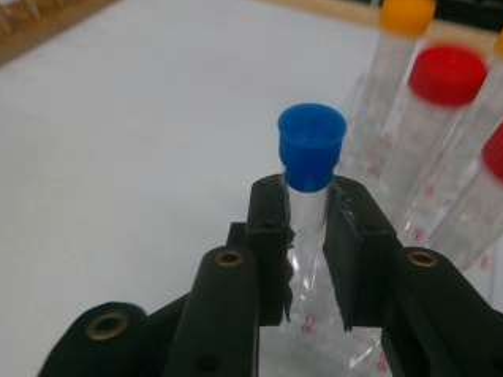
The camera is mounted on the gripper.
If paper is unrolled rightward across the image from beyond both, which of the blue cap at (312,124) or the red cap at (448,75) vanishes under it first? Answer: The blue cap.
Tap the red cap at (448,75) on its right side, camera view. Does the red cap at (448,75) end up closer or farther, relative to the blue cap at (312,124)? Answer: Closer.
